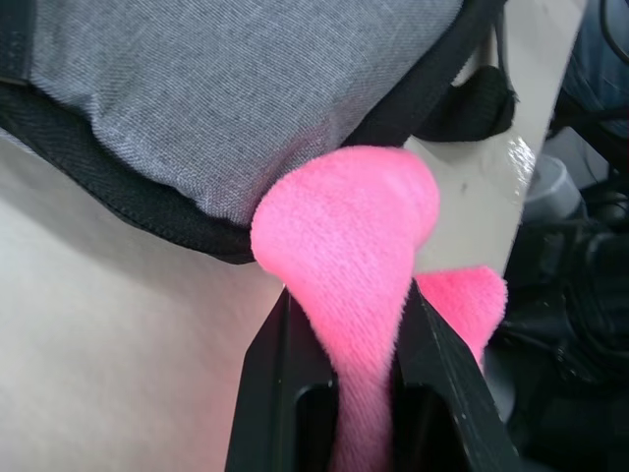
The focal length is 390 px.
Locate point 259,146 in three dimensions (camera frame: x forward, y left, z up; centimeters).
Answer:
(8.3, 1.2, 1.9)

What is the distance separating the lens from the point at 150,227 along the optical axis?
97mm

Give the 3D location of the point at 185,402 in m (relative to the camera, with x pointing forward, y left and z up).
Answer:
(0.106, 0.036, -0.047)

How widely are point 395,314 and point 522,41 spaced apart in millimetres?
216

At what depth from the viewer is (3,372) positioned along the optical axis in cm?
9.4

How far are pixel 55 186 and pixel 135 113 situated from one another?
0.05m

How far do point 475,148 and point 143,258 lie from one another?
0.487ft

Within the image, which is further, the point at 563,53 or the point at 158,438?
the point at 563,53

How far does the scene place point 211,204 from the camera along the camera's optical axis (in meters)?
0.09

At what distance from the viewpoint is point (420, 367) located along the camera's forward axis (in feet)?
0.19

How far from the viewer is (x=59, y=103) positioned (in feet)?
0.25

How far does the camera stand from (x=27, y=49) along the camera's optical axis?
7.2cm

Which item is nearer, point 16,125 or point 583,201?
point 16,125

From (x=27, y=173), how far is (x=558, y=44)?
27.2cm

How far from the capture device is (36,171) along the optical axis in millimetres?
104

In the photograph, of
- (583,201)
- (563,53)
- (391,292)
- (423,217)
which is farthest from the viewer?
(583,201)

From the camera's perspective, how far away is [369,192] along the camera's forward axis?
0.234ft

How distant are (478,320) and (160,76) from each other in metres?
0.09

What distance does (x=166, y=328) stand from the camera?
109 millimetres

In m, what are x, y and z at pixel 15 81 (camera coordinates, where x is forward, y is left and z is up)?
(0.073, 0.057, 0.029)

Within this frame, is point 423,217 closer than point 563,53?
Yes

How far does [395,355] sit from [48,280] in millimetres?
94

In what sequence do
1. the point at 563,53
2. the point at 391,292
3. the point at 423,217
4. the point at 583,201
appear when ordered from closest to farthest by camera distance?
the point at 391,292
the point at 423,217
the point at 563,53
the point at 583,201
